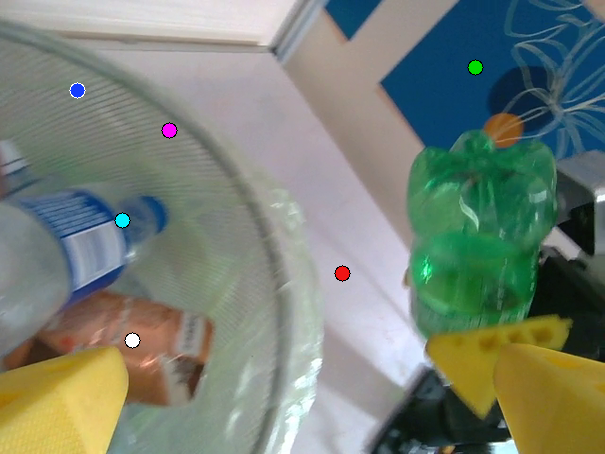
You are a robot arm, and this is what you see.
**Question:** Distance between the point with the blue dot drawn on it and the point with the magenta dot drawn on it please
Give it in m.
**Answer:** 0.053 m

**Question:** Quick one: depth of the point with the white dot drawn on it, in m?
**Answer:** 0.198 m

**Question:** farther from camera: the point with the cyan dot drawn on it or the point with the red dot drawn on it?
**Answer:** the point with the red dot drawn on it

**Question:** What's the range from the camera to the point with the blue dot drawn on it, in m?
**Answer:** 0.207 m

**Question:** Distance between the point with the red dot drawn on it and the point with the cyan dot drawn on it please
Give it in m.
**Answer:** 0.476 m

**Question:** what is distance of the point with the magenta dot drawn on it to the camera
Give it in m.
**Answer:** 0.221 m

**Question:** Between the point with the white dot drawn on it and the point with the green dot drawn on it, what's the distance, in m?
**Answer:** 0.693 m

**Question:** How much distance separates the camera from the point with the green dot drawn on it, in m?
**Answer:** 0.652 m

